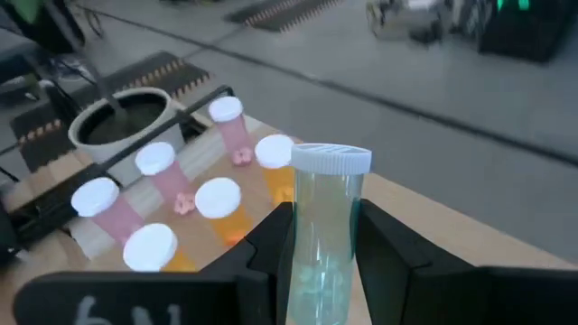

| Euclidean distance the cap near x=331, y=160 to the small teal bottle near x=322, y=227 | 2.3 cm |
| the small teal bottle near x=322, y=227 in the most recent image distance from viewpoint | 9.7 cm |
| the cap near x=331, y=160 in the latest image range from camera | 9.0 cm |
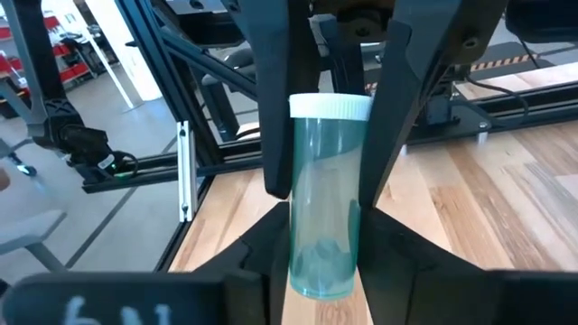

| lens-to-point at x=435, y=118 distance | 41.2 cm |
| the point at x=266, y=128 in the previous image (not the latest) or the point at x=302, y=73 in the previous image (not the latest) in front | the point at x=266, y=128 in the previous image (not the latest) |
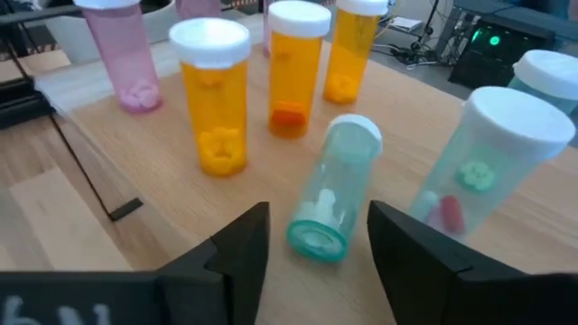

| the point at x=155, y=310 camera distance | 3.6 cm |
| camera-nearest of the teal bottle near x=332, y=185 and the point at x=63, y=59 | the teal bottle near x=332, y=185 |
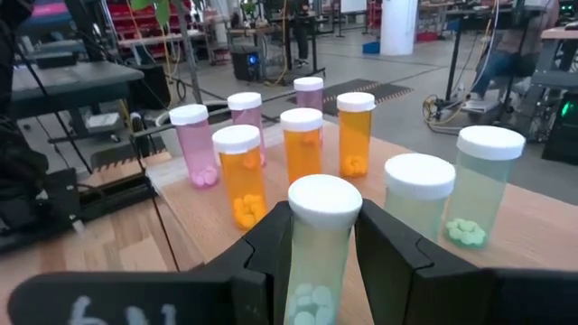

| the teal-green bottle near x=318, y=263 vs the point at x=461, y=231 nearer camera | the teal-green bottle near x=318, y=263 |
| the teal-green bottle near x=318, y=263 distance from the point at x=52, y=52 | 133.4 cm |
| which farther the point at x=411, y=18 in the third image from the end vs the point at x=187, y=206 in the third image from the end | the point at x=187, y=206 in the third image from the end |
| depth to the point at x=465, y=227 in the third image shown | 10.4 cm |
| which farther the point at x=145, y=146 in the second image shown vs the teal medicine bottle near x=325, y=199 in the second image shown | the point at x=145, y=146 in the second image shown |
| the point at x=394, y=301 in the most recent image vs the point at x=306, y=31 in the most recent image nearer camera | the point at x=394, y=301 in the most recent image |
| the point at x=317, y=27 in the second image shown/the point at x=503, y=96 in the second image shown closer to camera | the point at x=503, y=96 in the second image shown |
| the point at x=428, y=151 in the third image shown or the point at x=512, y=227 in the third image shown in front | the point at x=512, y=227 in the third image shown |
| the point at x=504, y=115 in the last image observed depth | 271.5 cm |
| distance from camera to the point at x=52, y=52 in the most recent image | 102.7 cm |
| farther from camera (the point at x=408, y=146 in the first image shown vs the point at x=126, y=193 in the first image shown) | the point at x=408, y=146 in the first image shown |
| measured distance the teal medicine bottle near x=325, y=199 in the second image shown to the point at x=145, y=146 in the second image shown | 286.9 cm |
